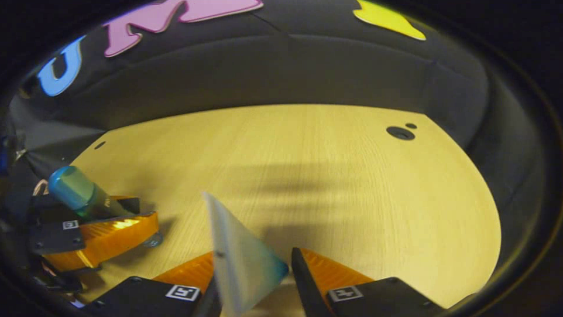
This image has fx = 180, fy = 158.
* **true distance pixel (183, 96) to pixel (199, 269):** 0.47 m
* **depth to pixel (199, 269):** 0.08 m
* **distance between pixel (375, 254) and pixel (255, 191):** 0.16 m
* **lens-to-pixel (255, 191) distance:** 0.20 m
